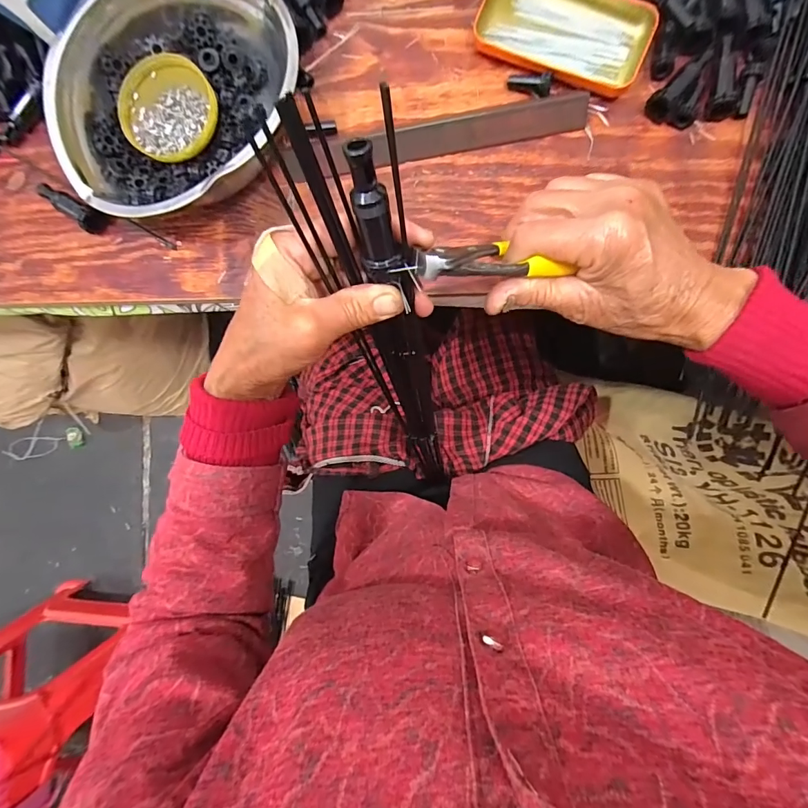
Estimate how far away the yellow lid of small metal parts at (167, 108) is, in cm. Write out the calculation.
Endpoints: (167, 52), (167, 163)
True size ~ 9.7 cm
Size in pixels = 163 - 52 = 111 px
Focal length ~ 430 px
Distance = focal length * true size / size in pixels = 430 * 9.7 / 111 = 37.6 cm
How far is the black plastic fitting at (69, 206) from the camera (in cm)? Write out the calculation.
Endpoints: (36, 189), (106, 229)
True size ~ 7.5 cm
Size in pixels = sqrt((106 - 36)**2 + (229 - 189)**2) = 81 px
Distance = focal length * true size / size in pixels = 430 * 7.5 / 81 = 39.8 cm
